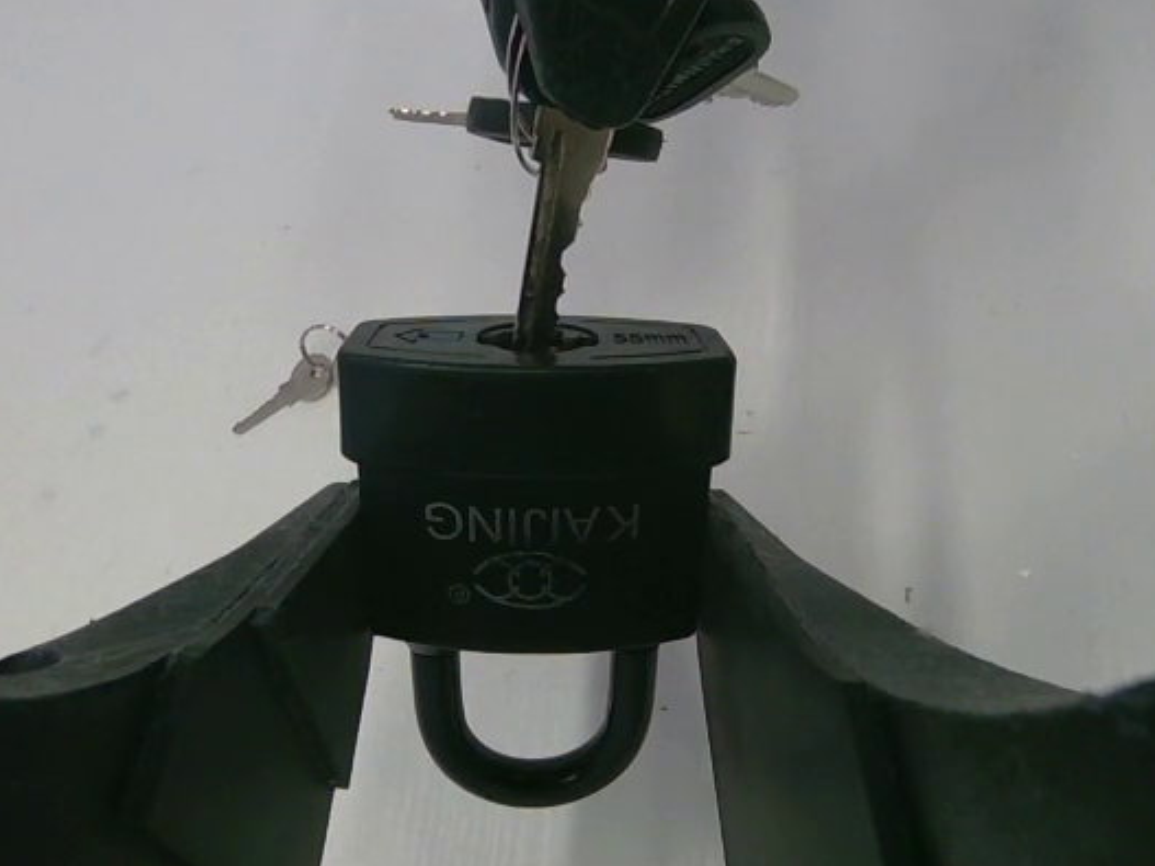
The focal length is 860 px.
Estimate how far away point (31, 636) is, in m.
0.30
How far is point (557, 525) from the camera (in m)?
0.12
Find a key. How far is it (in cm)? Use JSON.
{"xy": [314, 378], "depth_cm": 30.8}
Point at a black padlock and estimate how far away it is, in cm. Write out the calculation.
Location: (538, 485)
Edge pixels: (367, 560), (700, 560)
Size in the image = 700 - 367 = 333 px
True size ≈ 5.0 cm
Depth = focal length * true size / size in the image = 860 * 5.0 / 333 = 12.9 cm
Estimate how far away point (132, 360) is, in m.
0.34
